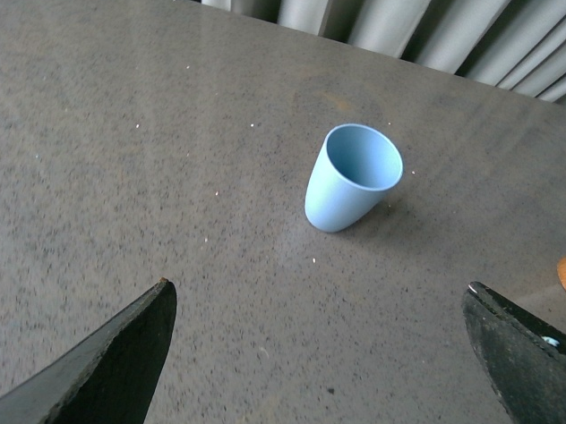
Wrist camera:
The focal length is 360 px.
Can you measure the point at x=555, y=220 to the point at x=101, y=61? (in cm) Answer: 63.1 cm.
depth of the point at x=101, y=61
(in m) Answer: 0.441 m.
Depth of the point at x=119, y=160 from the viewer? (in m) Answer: 0.372 m.
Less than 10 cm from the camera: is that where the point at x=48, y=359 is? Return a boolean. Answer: False
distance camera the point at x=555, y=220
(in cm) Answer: 48.4 cm.
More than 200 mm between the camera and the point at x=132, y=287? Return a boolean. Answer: True
